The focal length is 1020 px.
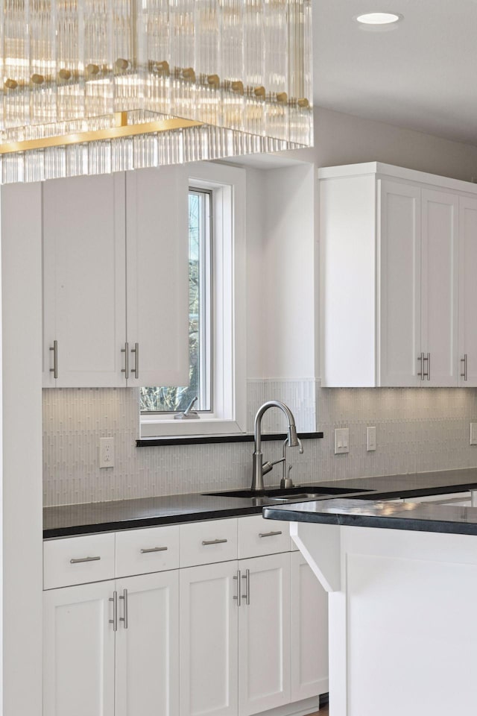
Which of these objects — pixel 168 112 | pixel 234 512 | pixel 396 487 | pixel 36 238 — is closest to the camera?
pixel 168 112

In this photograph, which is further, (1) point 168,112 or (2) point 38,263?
(2) point 38,263

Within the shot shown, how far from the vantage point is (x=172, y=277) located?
4211mm

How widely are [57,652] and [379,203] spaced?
2.66 m

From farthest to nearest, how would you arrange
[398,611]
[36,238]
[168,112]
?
[36,238]
[398,611]
[168,112]

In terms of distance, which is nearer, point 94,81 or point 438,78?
point 94,81

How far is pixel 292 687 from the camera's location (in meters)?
4.20

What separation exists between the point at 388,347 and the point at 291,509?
243 cm

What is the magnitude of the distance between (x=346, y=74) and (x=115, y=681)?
2703 millimetres

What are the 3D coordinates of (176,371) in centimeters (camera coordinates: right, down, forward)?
(-25, 5, 413)

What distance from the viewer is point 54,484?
3947 mm

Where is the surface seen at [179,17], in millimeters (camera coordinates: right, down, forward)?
(-93, -534, 1597)

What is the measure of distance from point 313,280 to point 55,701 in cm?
249

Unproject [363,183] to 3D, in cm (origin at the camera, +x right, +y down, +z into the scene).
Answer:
(61, -85, 495)

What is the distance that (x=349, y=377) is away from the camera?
4965 mm

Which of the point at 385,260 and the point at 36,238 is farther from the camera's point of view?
the point at 385,260

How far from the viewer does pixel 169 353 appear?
4.14m

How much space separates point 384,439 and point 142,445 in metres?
1.66

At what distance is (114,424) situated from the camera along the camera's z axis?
165 inches

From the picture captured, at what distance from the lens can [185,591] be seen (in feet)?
12.2

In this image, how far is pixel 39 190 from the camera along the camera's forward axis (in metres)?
3.36

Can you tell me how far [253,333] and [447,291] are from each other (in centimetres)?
107

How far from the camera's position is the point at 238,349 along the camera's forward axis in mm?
4992
